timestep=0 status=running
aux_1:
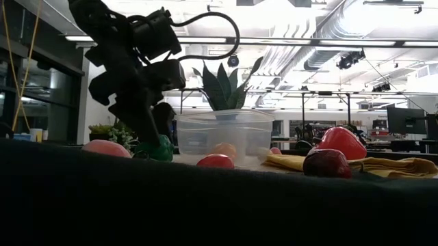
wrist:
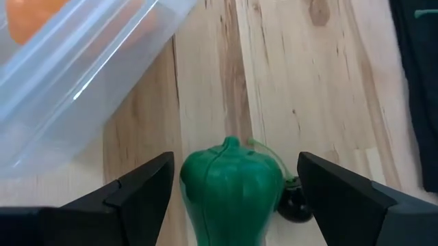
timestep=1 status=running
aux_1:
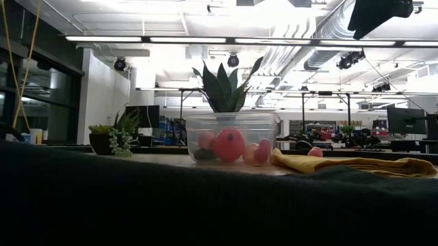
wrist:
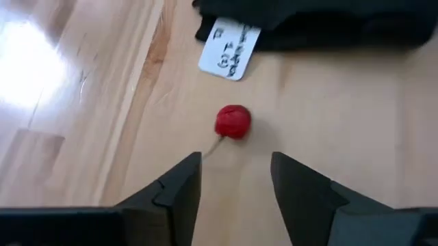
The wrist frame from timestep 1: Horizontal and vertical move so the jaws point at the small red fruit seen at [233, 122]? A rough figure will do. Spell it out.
Three millimetres to the left / eleven millimetres up

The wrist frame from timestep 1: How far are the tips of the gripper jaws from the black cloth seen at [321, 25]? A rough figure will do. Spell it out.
One hundred nine millimetres

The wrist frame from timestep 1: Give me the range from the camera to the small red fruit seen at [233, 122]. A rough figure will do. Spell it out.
One hundred thirty-two millimetres

